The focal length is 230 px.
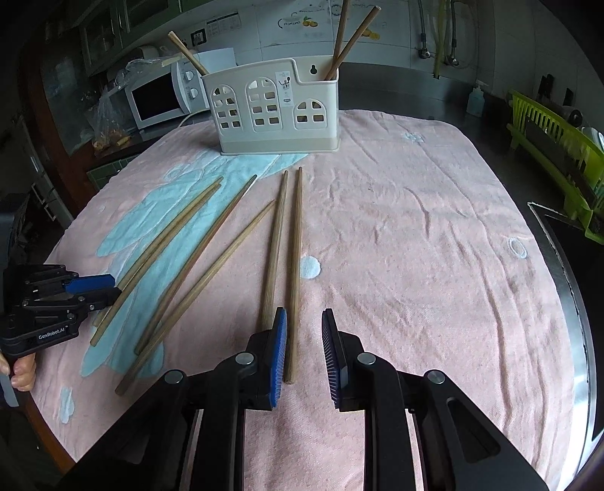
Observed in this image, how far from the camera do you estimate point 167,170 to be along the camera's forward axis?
0.344 m

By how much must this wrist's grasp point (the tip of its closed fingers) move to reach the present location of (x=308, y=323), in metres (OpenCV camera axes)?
(0.004, 0.008, 0.024)

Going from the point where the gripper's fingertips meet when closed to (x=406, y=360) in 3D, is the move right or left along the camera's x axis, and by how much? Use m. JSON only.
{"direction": "right", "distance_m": 0.067}

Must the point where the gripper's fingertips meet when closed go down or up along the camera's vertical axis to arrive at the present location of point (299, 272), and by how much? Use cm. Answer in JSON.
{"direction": "up", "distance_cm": 2.5}

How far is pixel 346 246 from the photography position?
0.636 ft

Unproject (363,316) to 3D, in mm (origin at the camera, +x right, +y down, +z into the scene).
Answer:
(43, 41, 152)

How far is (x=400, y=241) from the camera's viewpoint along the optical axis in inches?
7.55

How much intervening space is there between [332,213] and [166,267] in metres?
0.171

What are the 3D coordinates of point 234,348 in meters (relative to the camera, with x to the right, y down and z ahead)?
(-0.046, 0.062, 0.147)

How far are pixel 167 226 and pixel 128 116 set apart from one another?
46.01 inches

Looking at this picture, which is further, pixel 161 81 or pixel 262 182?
pixel 161 81

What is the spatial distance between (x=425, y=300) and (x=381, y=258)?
0.050 m

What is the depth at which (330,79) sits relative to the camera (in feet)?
0.772

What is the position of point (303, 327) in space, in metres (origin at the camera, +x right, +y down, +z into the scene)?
(0.002, 0.047, 0.152)

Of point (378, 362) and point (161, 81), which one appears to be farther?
point (161, 81)

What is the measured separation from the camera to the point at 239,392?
62 mm

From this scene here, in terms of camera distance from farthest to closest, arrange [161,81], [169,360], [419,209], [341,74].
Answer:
[341,74], [161,81], [419,209], [169,360]

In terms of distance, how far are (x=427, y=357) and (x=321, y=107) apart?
301 mm

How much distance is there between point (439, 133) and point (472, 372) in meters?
0.447

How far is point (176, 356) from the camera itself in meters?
0.143

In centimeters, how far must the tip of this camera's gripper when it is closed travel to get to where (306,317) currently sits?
2.8

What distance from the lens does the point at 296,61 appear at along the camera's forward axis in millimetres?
252

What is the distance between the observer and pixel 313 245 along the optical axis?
0.198m

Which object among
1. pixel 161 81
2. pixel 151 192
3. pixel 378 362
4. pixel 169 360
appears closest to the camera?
pixel 378 362

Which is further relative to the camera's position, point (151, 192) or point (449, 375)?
point (151, 192)

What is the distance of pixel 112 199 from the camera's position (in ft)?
1.044

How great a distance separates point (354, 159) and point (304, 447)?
0.316 metres
